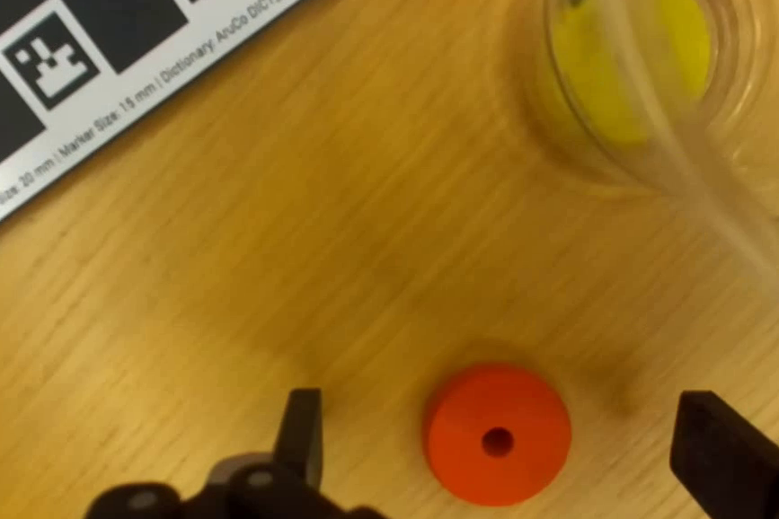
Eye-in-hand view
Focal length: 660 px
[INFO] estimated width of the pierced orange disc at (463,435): 3.7 cm
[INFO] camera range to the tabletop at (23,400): 16.9 cm
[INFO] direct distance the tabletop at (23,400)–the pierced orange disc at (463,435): 11.2 cm
